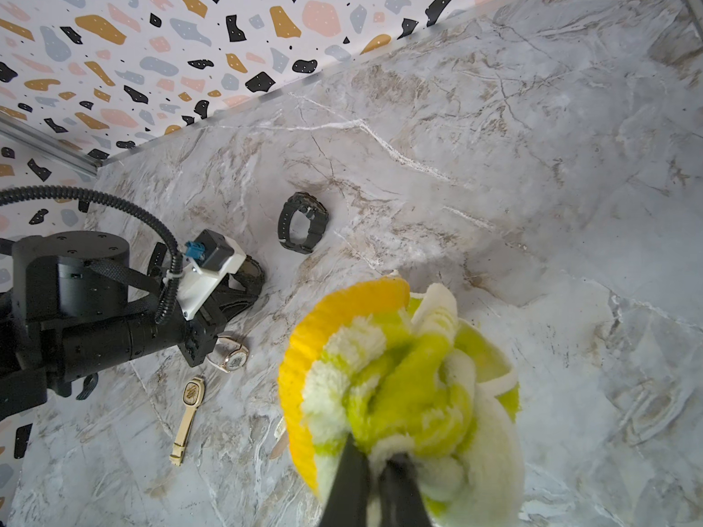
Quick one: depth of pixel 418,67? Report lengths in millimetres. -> 459 millimetres
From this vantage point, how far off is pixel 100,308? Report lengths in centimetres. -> 28.8 centimetres
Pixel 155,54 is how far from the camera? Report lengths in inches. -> 22.2 inches
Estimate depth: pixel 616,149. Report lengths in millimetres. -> 314 millimetres
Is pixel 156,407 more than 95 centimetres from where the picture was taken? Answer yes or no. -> no
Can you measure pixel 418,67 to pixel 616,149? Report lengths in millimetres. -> 290 millimetres
